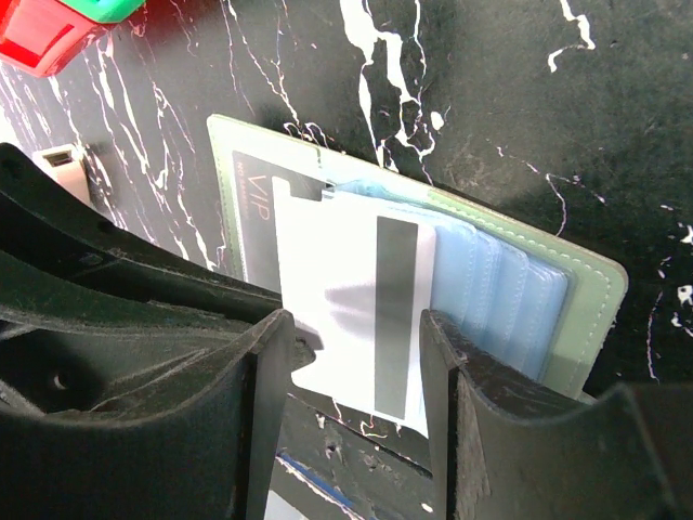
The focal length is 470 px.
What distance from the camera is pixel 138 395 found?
83mm

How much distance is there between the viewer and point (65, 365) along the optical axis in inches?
6.23

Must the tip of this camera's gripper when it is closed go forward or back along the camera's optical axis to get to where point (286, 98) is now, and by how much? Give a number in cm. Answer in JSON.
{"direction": "forward", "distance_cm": 2.0}

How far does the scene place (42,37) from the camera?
0.225 metres

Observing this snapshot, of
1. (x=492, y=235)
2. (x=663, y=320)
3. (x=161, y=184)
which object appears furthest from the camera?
(x=161, y=184)

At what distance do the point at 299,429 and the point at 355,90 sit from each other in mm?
222

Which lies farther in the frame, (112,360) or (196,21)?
(196,21)

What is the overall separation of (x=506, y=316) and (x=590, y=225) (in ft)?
0.112

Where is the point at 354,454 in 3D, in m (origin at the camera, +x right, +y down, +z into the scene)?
(0.005, 0.105, 0.252)

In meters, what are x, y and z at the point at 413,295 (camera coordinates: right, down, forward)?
(0.021, 0.011, 0.147)

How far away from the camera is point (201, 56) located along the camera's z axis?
0.655 feet

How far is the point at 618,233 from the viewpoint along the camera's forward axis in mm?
101

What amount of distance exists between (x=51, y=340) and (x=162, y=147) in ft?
0.466

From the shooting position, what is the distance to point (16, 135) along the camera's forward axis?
1.769ft

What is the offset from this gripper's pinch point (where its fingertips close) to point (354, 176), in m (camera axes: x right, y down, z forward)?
(0.000, -0.046, 0.002)

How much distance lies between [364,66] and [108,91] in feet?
0.713

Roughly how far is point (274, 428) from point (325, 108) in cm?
10.0

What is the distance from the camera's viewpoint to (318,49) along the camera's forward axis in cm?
14.8

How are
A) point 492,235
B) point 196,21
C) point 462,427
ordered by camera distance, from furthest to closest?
point 196,21, point 492,235, point 462,427

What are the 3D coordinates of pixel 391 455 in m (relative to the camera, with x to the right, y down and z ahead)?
(0.022, 0.094, 0.223)

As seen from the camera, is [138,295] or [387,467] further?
[387,467]

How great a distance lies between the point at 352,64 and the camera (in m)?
0.140

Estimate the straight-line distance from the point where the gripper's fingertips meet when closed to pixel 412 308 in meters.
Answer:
0.019

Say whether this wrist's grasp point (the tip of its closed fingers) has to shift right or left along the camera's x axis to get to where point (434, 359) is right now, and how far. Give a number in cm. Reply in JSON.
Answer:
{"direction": "right", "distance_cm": 1.9}

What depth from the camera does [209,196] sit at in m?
0.247

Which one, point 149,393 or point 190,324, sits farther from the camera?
point 190,324

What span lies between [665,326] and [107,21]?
8.06 inches
